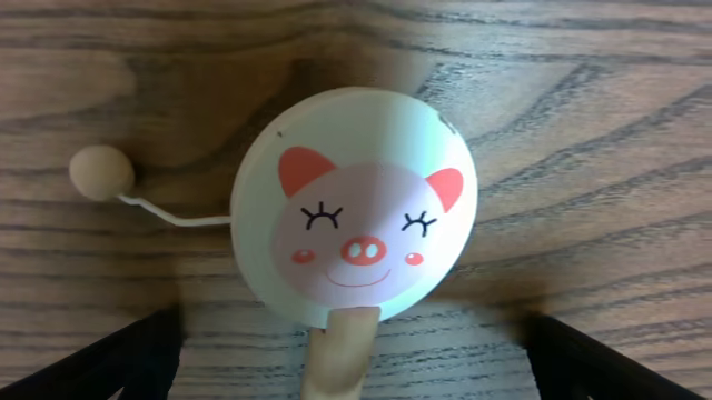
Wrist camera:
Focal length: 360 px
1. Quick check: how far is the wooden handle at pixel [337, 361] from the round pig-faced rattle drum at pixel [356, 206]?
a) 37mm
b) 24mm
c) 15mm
a
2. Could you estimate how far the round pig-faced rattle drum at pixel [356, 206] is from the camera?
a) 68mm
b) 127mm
a
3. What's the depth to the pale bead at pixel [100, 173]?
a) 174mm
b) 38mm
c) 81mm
c
